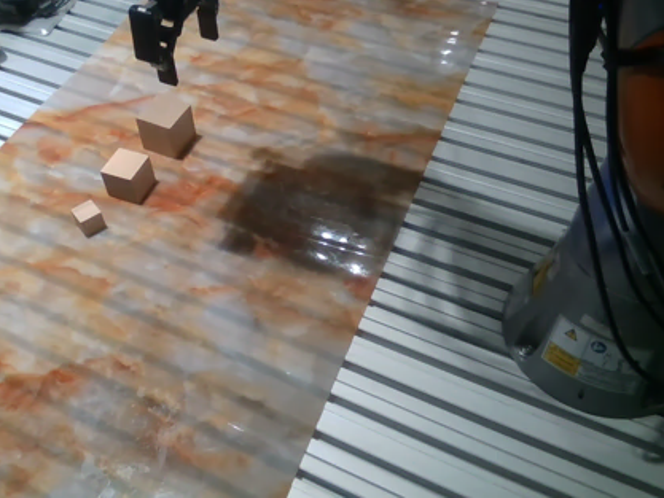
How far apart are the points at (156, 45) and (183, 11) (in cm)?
4.9
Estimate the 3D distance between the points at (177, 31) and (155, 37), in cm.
3.4
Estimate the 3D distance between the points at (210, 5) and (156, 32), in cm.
10.6
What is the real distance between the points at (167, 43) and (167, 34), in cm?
1.0
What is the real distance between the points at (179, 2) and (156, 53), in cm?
5.8
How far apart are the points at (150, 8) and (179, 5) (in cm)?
4.2
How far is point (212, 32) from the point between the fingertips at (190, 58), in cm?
4.4
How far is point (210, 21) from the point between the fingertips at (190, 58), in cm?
4.9
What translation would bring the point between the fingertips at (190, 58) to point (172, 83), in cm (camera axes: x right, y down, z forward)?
-1.5, 3.5, -3.3
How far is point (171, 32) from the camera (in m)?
0.76
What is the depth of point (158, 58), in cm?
75.2
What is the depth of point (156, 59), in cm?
75.1
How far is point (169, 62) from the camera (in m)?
0.78
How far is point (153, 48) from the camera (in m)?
0.74
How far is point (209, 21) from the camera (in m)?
0.84
